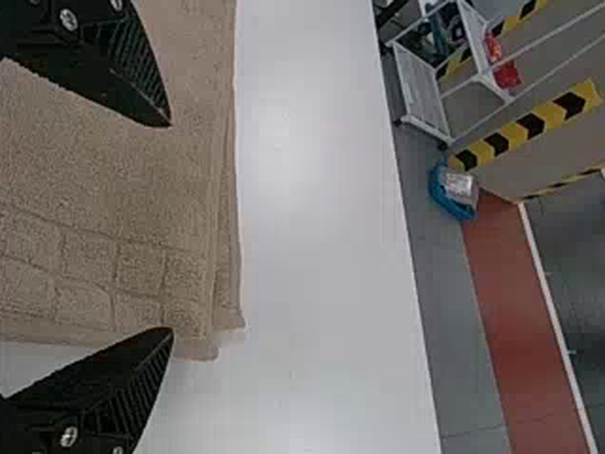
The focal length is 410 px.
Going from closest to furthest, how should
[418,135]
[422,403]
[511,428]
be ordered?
[422,403]
[511,428]
[418,135]

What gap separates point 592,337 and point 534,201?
3.520ft

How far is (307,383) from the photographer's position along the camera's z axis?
0.30m

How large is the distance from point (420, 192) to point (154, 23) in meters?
1.85

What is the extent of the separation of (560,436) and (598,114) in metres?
1.65

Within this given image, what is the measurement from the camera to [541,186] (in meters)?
2.50

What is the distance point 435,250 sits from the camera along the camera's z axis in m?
1.93

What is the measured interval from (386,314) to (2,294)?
28.5 centimetres

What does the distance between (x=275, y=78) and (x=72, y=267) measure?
0.875 ft

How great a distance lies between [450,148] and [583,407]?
1731 mm

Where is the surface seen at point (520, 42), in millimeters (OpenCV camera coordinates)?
(1155, -977, 2072)

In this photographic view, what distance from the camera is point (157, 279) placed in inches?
9.70

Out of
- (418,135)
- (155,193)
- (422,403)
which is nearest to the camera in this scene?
(155,193)

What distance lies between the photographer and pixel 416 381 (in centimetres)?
36.8

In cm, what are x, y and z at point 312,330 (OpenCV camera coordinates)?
(0.9, 8.1, 32.5)

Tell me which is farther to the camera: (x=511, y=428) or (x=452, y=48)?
(x=452, y=48)

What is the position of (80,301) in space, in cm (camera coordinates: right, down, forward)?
(-11.4, 3.9, 22.0)

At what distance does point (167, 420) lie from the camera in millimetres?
243

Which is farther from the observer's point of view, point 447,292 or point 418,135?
point 418,135

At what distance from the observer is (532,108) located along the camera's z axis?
1.94m

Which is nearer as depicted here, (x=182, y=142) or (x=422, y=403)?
(x=182, y=142)

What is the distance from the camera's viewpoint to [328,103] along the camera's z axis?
1.457 feet

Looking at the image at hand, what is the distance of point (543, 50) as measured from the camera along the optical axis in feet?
6.16
